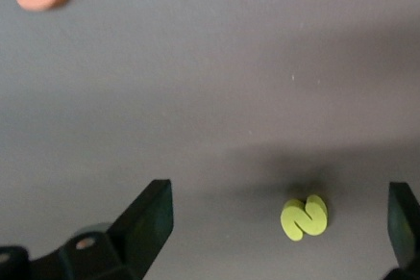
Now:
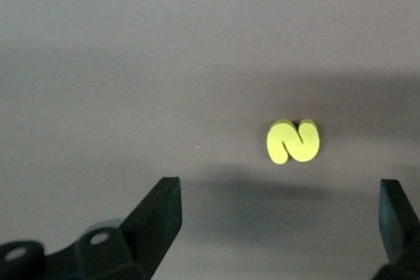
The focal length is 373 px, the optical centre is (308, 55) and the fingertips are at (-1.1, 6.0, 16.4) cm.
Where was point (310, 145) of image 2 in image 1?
[319, 220]
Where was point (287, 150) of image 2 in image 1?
[300, 228]
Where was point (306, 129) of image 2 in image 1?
[311, 208]
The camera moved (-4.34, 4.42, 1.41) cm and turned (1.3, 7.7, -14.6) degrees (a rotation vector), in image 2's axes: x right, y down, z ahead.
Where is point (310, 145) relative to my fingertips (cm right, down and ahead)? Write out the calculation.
Same point in image 1: (319, 220)
Lens distortion: small
Without the rotation = (319, 220) rotated by (-1.3, -7.7, 14.6) degrees = (225, 223)
Shift in x = 225 - 310 = -85 px
Pixels from centre = 225 - 308 = -83 px
Depth = (focal length * move right - pixels from centre * move ahead) / shift = (373 * (-4.34) - (-83) * 1.41) / (-85) = (-1618.82 - (-117.03)) / (-85) = -1501.79 / (-85) = 17.7 cm
Right of the camera = (x - centre x) * depth / focal length = (310 - 308) * 17.7 / 373 = 0.1 cm
Down from the camera = (y - centre y) * depth / focal length = (145 - 55) * 17.7 / 373 = 4.3 cm
Offset = (right, down, depth) - fingertips = (0.1, 4.3, 17.7) - (-1.1, 6.0, 16.4) = (1.2, -1.7, 1.3) cm
If I closed now, would that point be between the fingertips? maybe
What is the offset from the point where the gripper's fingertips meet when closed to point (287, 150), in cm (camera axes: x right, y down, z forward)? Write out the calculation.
Same point in image 1: (300, 228)
Lens distortion: small
Without the rotation = (300, 228) rotated by (-1.3, -7.7, 14.6) degrees = (203, 228)
Shift in x = 203 - 287 = -84 px
Pixels from centre = 203 - 308 = -105 px
Depth = (focal length * move right - pixels from centre * move ahead) / shift = (373 * (-4.34) - (-105) * 1.41) / (-84) = (-1618.82 - (-148.05)) / (-84) = -1470.77 / (-84) = 17.5 cm
Right of the camera = (x - centre x) * depth / focal length = (287 - 308) * 17.5 / 373 = -1.0 cm
Down from the camera = (y - centre y) * depth / focal length = (150 - 55) * 17.5 / 373 = 4.5 cm
Offset = (right, down, depth) - fingertips = (-1.0, 4.5, 17.5) - (-1.1, 6.0, 16.4) = (0.1, -1.5, 1.1) cm
If I closed now, would that point be between the fingertips? maybe
